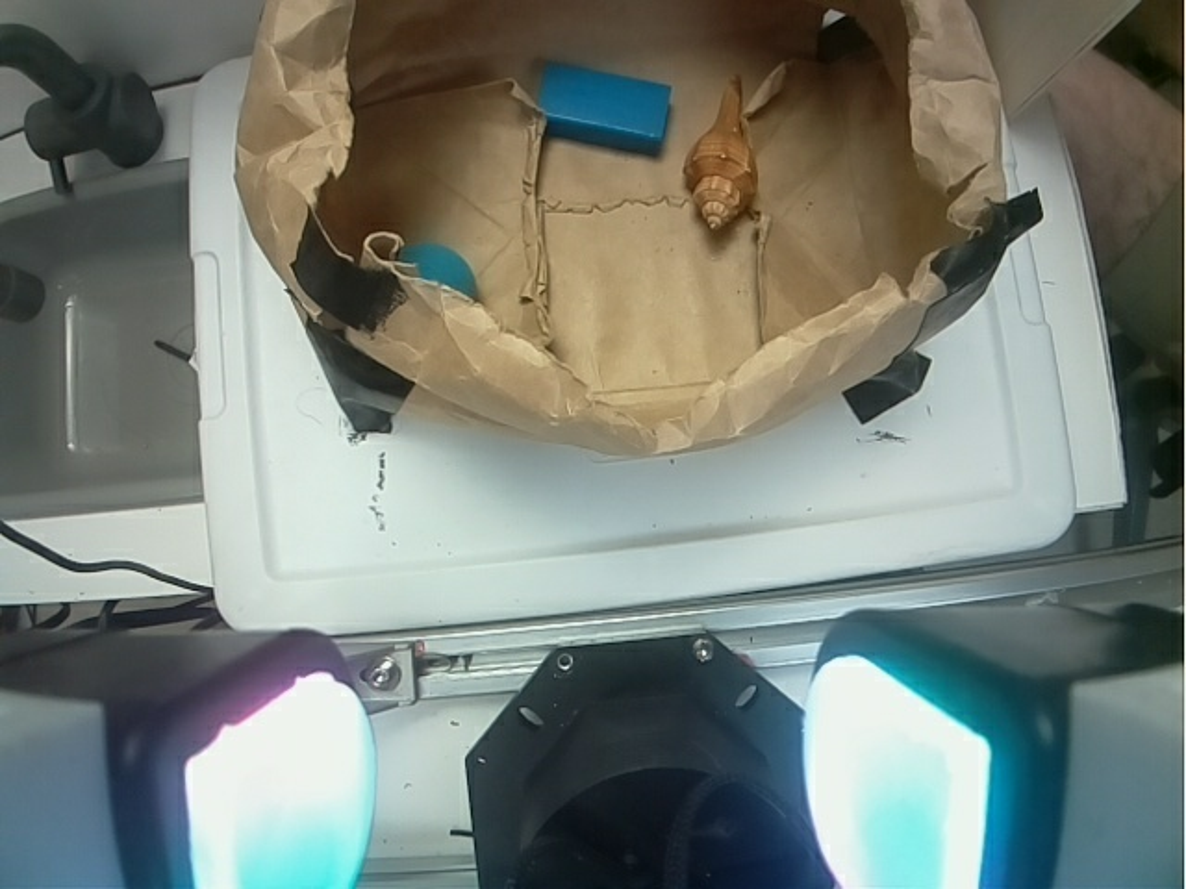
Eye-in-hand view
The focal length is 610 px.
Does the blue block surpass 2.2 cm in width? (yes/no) yes
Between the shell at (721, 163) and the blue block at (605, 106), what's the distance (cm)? 6.5 cm
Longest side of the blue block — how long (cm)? 6.4 cm
